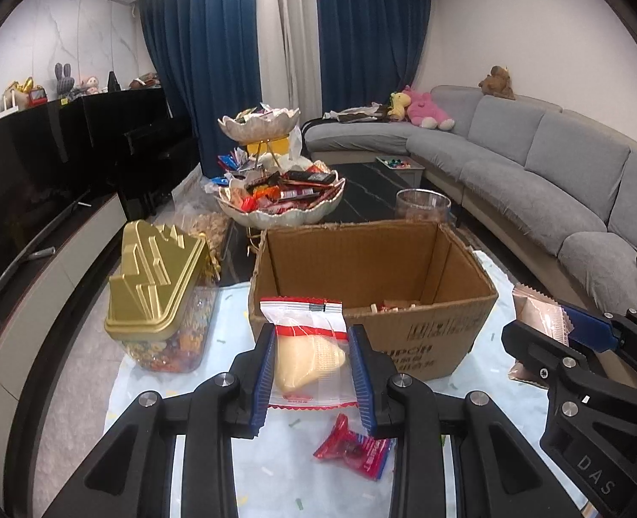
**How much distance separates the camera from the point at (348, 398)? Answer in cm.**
about 10.0 cm

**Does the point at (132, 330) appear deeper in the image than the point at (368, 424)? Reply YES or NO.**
YES

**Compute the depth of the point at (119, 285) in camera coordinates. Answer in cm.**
about 24.4 cm

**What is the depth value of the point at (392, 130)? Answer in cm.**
about 179.3 cm

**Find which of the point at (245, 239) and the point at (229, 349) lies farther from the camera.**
the point at (245, 239)

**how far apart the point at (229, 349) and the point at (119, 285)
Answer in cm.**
about 18.1 cm

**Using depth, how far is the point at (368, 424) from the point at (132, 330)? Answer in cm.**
about 30.6 cm

